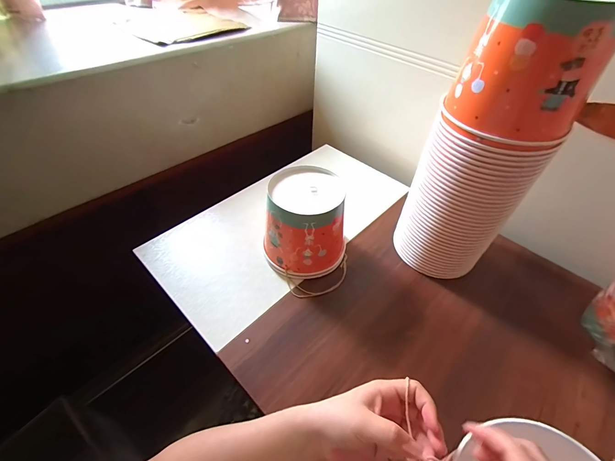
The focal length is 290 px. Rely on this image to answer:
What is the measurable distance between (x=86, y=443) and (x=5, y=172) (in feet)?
2.843

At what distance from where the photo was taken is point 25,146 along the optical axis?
42.1 cm

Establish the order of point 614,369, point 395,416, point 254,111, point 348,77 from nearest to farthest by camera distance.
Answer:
point 395,416
point 614,369
point 348,77
point 254,111

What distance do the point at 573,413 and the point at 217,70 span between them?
3.385ft

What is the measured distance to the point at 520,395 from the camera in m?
0.421

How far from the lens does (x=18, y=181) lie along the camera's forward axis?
50.9 cm

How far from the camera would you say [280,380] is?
42.8cm

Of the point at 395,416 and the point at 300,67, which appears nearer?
the point at 395,416

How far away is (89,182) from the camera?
674mm

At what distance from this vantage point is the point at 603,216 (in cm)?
68.9

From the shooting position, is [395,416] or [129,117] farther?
[129,117]

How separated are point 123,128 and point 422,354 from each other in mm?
732

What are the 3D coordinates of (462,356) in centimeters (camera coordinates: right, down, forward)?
(24.0, 19.5, 45.5)

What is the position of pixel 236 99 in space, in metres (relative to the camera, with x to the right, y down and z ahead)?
(-0.227, -0.421, 0.941)

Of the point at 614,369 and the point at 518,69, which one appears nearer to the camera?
the point at 518,69

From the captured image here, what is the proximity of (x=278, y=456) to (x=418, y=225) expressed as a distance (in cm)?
39.7

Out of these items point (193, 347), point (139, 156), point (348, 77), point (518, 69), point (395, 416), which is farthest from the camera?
point (193, 347)

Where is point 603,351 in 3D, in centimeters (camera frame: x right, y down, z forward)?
(46.3, 18.9, 45.8)

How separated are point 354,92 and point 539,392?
0.885m

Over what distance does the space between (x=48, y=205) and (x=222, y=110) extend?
0.519 meters

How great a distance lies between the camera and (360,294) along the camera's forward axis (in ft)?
1.740

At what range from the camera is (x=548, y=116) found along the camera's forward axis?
337 millimetres

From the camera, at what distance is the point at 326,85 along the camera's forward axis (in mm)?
927
